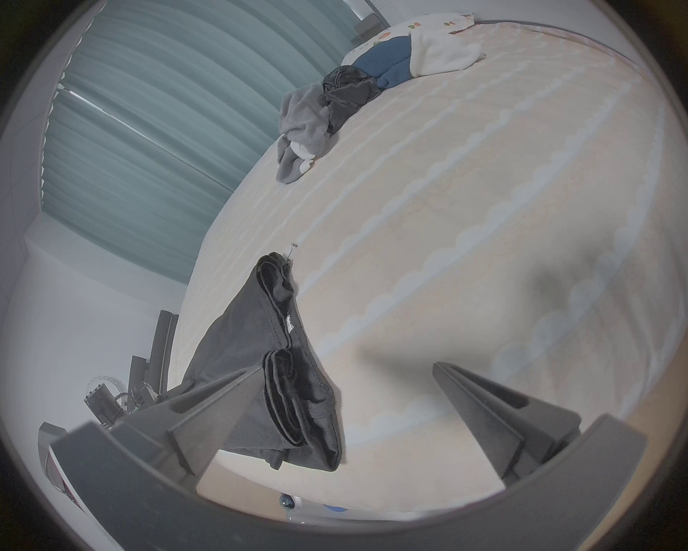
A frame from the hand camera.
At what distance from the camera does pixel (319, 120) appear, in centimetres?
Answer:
30 cm
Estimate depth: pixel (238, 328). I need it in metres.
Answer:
0.23 m
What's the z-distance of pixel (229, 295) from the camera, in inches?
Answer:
14 in
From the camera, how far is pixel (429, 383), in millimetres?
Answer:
95 mm
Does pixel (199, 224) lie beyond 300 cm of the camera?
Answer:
no
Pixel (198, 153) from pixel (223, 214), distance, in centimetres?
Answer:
74 cm
